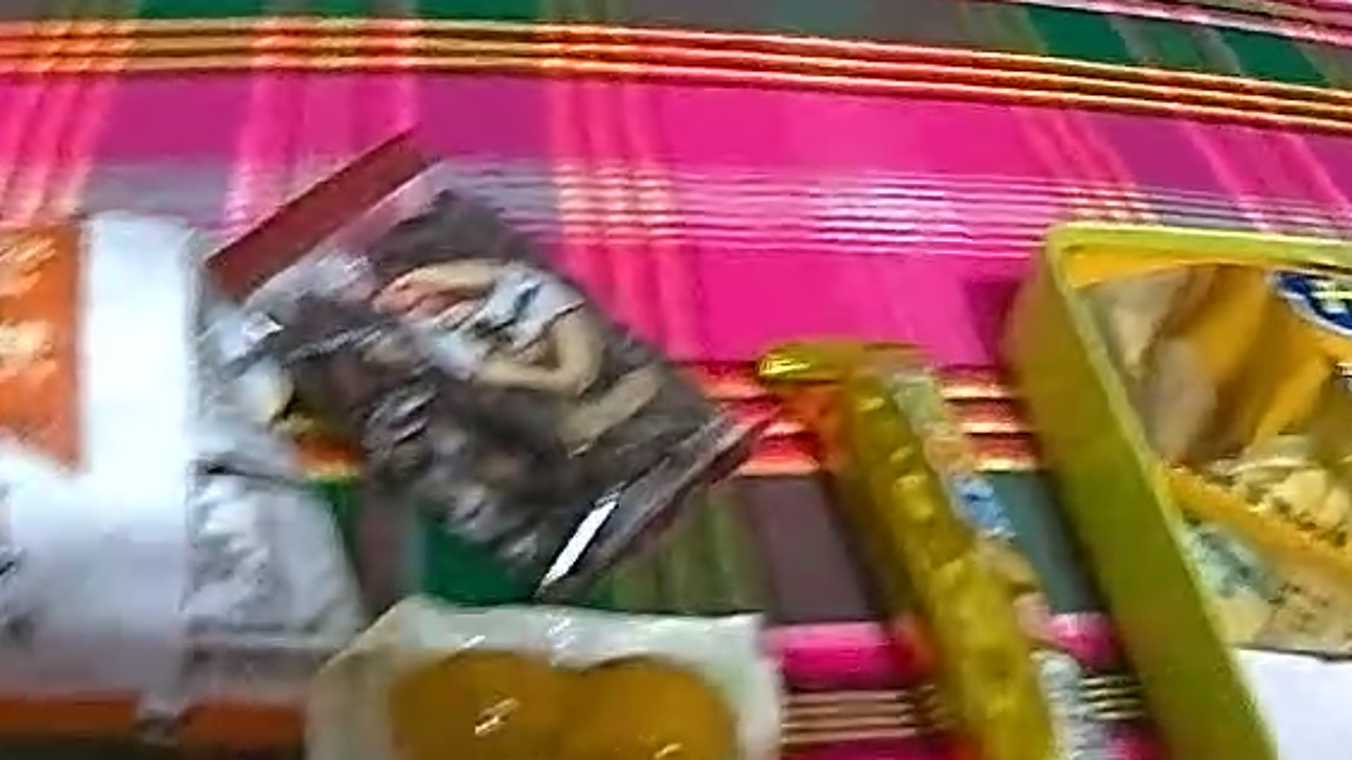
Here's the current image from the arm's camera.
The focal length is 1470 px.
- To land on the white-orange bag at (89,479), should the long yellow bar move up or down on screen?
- Up
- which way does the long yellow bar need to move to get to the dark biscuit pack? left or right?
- Left
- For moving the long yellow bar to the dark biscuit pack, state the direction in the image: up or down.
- Up
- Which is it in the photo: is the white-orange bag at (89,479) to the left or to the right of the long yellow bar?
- Left
